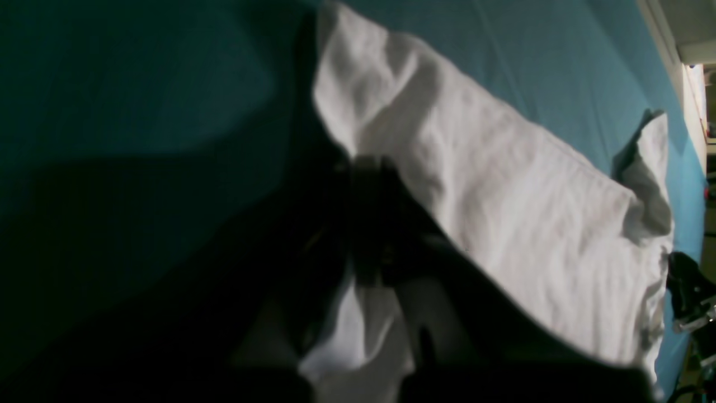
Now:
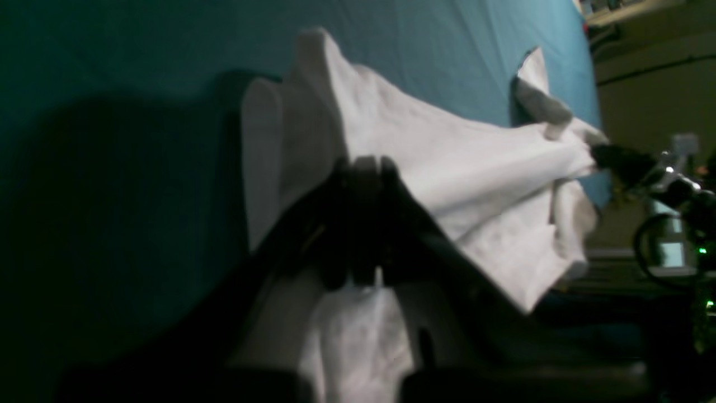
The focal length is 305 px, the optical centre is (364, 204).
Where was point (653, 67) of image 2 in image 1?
out of view
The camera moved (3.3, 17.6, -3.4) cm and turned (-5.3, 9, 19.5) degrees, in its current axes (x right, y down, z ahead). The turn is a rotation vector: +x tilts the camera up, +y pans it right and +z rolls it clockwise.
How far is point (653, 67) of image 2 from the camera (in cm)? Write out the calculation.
In image 1: out of view, so can't triangulate
Estimated depth ≈ 172.3 cm
